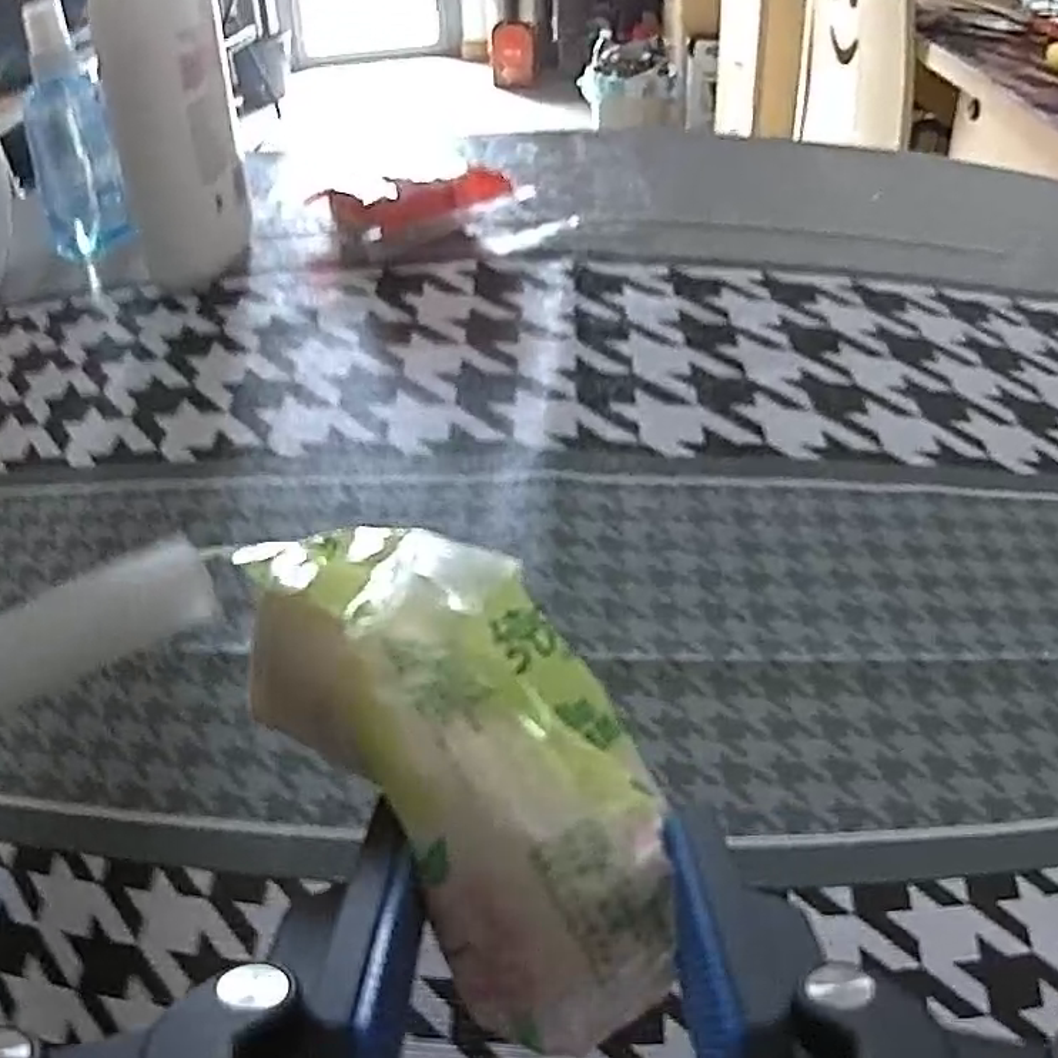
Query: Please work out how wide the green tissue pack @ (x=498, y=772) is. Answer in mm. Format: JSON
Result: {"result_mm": 32}
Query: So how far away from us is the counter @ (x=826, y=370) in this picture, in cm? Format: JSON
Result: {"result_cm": 26.3}
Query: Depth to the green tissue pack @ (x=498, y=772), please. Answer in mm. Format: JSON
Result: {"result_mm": 105}
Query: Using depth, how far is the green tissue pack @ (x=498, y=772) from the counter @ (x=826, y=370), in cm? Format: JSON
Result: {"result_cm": 20.7}
